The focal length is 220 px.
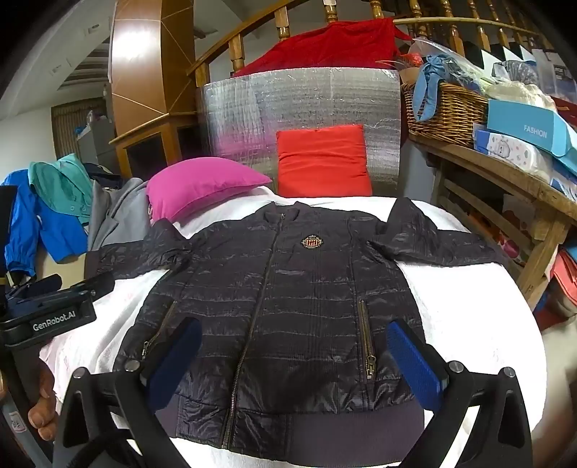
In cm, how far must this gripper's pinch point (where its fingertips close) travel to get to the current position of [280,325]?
19.9

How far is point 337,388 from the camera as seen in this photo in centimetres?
22.2

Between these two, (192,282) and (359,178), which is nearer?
(192,282)

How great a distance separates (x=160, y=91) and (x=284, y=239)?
904 mm

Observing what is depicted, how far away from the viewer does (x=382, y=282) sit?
364 mm

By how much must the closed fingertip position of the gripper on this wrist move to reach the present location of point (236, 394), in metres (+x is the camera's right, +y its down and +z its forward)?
(-0.070, 0.136, 0.094)

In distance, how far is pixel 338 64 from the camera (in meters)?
0.715

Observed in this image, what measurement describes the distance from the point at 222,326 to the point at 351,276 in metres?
0.236

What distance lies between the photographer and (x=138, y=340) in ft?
0.941

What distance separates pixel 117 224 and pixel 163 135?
0.469 m

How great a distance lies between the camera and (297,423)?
19.3 centimetres

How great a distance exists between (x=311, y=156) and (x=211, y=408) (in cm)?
92.2

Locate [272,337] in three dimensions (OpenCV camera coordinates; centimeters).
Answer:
(-2.9, 12.0, 29.6)

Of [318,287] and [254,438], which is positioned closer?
[254,438]

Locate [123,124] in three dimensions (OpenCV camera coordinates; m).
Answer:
(-0.842, -0.638, 0.712)

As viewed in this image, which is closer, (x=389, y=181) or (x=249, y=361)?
(x=249, y=361)

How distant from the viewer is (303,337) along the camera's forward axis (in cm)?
29.3

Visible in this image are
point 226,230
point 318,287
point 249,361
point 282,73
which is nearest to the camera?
point 249,361

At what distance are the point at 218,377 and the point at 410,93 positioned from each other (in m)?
1.003

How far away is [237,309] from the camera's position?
0.349 m

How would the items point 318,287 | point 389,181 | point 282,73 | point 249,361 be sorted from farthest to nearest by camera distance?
point 389,181 → point 282,73 → point 318,287 → point 249,361

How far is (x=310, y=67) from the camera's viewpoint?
2.414 feet

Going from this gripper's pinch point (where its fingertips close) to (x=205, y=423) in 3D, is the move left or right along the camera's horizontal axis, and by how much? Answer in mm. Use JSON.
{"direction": "left", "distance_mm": 105}

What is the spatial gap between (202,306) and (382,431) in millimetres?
337

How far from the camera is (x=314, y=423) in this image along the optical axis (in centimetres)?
19.1

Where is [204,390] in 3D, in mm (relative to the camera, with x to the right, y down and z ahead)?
(-114, 177, 228)

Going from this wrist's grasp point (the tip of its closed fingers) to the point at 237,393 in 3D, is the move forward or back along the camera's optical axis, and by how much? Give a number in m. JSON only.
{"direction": "forward", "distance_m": 0.095}
